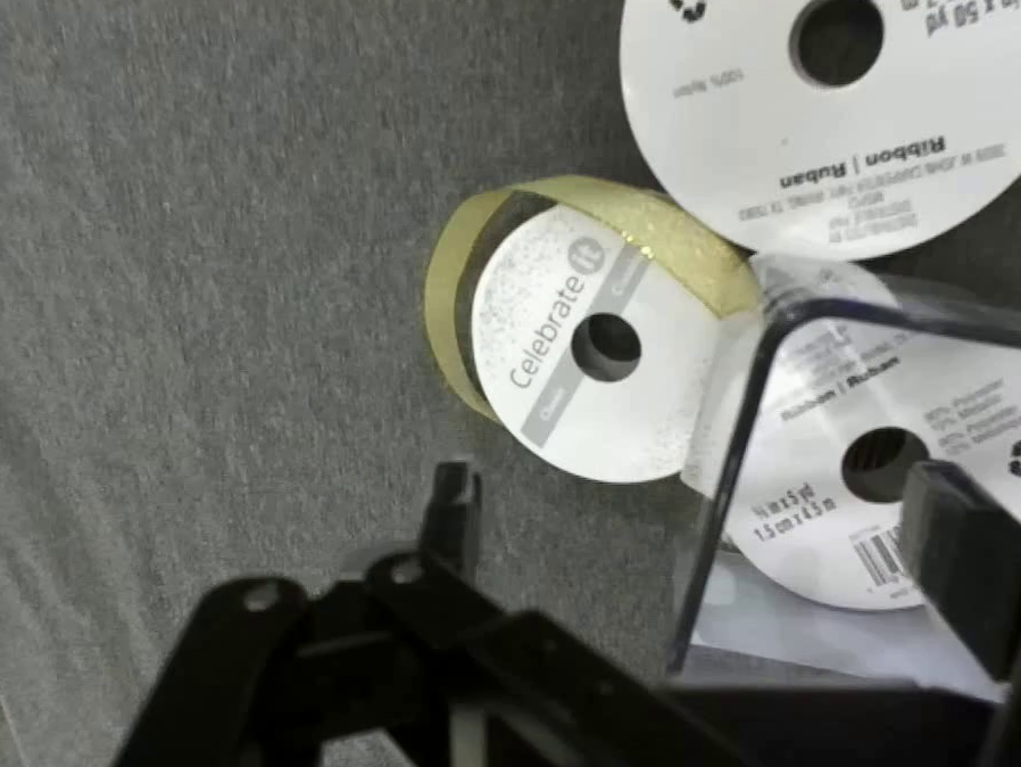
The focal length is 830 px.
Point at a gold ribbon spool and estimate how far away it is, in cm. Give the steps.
Position in the image: (550, 300)
Edges: (521, 444), (637, 187)
Size in pixels = sqrt((637 - 521)^2 + (444 - 187)^2) = 282 px
Real size ≈ 8.7 cm
Distance = focal length * real size / size in pixels = 830 * 8.7 / 282 = 25.6 cm
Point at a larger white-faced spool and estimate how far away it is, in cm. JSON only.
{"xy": [721, 129], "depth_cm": 20.8}
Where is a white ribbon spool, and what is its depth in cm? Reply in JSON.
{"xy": [993, 404], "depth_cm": 19.6}
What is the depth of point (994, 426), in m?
0.198
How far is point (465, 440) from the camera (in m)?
0.300
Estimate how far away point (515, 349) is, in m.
0.253
